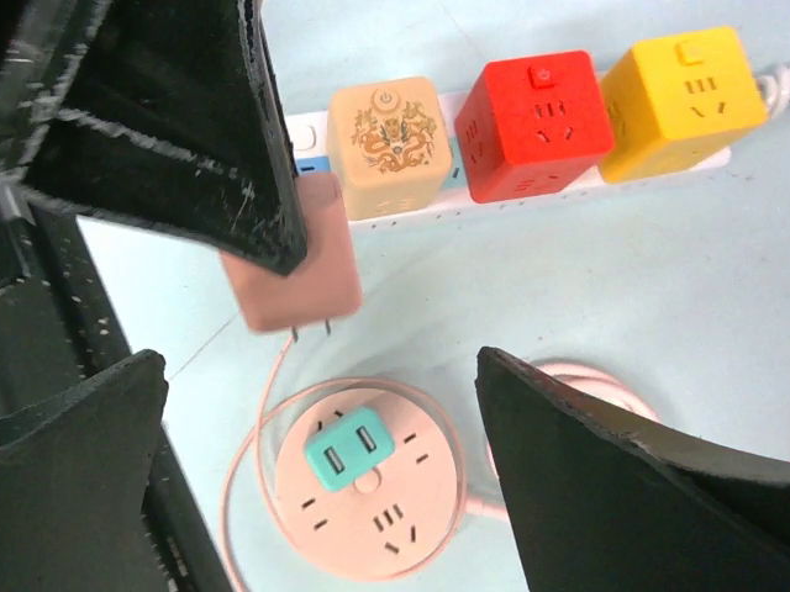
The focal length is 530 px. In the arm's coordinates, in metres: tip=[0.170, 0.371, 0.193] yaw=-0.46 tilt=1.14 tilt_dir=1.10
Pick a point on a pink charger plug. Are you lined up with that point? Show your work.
Pink charger plug: at (311, 296)
Going straight down, the gripper lands at: (317, 398)
Offset right in the image ≈ -0.003 m
Offset up in the image ≈ 0.023 m
Image right, in the arm's axes = (cos(yaw), sin(yaw)) = (cos(-0.46), sin(-0.46)) = (0.896, -0.444)
Image up, in the arm's axes = (-sin(yaw), cos(yaw)) = (0.444, 0.896)
Move = offset right × image right + offset up × image up = -0.003 × (0.896, -0.444) + 0.023 × (0.444, 0.896) = (0.008, 0.022) m
Target = tip + move = (0.170, 0.371) + (0.008, 0.022) = (0.178, 0.393) m
Length of the move = √(0.008² + 0.022²) = 0.023 m
Lined up (within 0.02 m)? 0.023 ≥ 0.02, so no
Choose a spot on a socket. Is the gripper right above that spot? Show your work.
Socket: at (369, 529)
Going straight down, the gripper lands at: (317, 398)
Offset right in the image ≈ 0.028 m
Offset up in the image ≈ -0.070 m
Image right, in the arm's axes = (cos(yaw), sin(yaw)) = (cos(-0.46), sin(-0.46)) = (0.896, -0.444)
Image up, in the arm's axes = (-sin(yaw), cos(yaw)) = (0.444, 0.896)
Move = offset right × image right + offset up × image up = 0.028 × (0.896, -0.444) + (-0.070) × (0.444, 0.896) = (-0.006, -0.075) m
Target = tip + move = (0.170, 0.371) + (-0.006, -0.075) = (0.164, 0.296) m
Length of the move = √((-0.006)² + (-0.075)²) = 0.075 m
Lined up (within 0.02 m)? 0.075 ≥ 0.02, so no
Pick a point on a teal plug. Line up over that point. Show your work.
Teal plug: at (351, 444)
Going straight down, the gripper lands at: (317, 398)
Offset right in the image ≈ 0.016 m
Offset up in the image ≈ -0.025 m
Image right, in the arm's axes = (cos(yaw), sin(yaw)) = (cos(-0.46), sin(-0.46)) = (0.896, -0.444)
Image up, in the arm's axes = (-sin(yaw), cos(yaw)) = (0.444, 0.896)
Move = offset right × image right + offset up × image up = 0.016 × (0.896, -0.444) + (-0.025) × (0.444, 0.896) = (0.003, -0.030) m
Target = tip + move = (0.170, 0.371) + (0.003, -0.030) = (0.173, 0.341) m
Length of the move = √(0.003² + (-0.030)²) = 0.030 m
Already lined up (within 0.02 m)? 0.030 ≥ 0.02, so no
